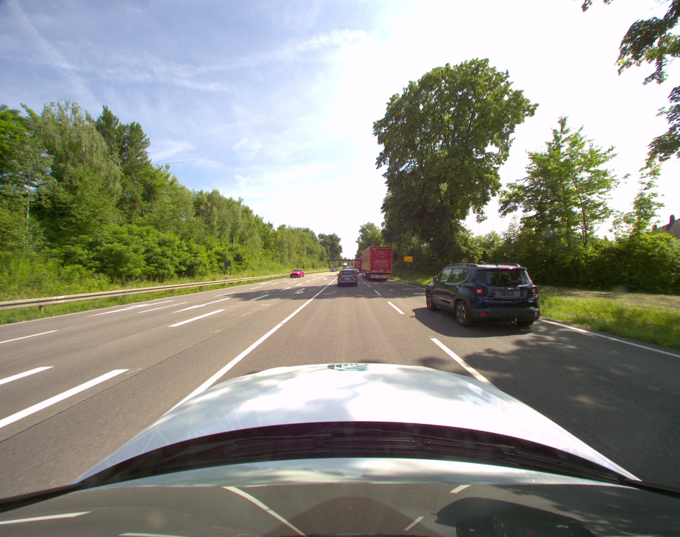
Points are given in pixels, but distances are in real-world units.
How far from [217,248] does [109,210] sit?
582 inches

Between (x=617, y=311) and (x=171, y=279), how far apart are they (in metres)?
30.7

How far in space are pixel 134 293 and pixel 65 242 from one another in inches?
347

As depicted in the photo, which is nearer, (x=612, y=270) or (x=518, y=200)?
(x=612, y=270)

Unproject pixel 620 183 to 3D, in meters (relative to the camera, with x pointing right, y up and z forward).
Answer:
(14.26, 4.27, 13.14)

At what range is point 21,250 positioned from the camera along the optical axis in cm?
1622

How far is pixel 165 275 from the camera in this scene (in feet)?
77.9

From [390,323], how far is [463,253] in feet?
56.7

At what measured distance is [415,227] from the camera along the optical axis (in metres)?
25.0

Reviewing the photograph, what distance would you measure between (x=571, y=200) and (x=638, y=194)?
2621 millimetres

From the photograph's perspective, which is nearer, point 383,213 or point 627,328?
point 627,328

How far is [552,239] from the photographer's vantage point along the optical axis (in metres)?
16.2

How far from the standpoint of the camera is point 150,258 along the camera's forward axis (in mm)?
23070

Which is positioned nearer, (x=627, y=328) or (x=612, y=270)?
(x=627, y=328)

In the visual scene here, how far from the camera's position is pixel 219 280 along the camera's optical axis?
30.3 metres

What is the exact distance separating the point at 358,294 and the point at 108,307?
43.9 ft

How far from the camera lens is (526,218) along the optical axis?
60.2 ft

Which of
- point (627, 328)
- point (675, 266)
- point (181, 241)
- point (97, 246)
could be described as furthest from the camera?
point (181, 241)

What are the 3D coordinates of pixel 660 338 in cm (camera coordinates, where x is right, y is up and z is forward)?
(655, -146, 529)

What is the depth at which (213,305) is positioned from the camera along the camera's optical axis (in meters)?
12.1

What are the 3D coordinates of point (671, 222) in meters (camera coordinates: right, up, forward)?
(63.76, 8.62, 49.61)

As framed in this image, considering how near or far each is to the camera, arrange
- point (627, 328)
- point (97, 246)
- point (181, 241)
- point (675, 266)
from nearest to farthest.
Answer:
point (627, 328) → point (675, 266) → point (97, 246) → point (181, 241)

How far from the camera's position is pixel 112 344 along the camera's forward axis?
5781 mm
